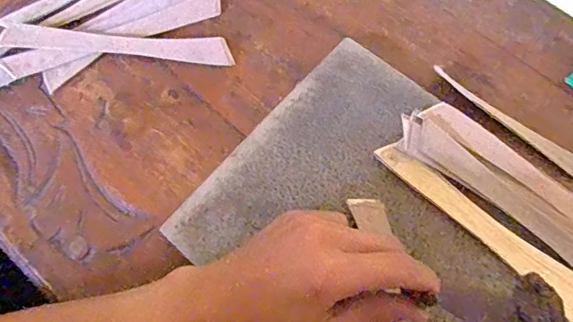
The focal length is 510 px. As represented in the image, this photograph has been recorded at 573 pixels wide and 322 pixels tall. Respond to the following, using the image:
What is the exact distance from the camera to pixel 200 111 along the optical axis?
0.399m

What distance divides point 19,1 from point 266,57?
226 mm

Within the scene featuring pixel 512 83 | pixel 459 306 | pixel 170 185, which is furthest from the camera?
pixel 512 83

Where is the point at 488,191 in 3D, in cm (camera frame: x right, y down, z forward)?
(14.1, 2.0, 36.5)

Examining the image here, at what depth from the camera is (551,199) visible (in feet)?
1.189

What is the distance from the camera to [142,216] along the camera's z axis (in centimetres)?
37.2

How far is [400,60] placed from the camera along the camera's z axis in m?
0.422

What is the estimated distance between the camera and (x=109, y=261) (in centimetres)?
36.1

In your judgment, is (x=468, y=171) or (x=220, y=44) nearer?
(x=468, y=171)

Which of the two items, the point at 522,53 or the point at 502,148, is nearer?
the point at 502,148

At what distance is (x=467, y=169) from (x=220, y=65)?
0.207m

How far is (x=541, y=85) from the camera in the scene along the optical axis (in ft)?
1.387

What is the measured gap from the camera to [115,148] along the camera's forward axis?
0.386 m

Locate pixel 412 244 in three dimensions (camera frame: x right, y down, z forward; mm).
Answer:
(86, 56, 357)

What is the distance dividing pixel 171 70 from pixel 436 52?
224mm

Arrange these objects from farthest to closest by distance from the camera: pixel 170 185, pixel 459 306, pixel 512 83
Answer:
1. pixel 512 83
2. pixel 170 185
3. pixel 459 306

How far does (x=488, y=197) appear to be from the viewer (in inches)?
14.35

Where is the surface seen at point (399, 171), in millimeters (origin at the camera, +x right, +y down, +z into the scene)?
(81, 6, 370)

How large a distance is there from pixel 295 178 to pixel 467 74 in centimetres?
17.5

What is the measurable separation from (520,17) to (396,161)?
0.196 metres

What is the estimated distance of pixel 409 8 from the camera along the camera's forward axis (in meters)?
0.445

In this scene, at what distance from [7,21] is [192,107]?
0.174 metres
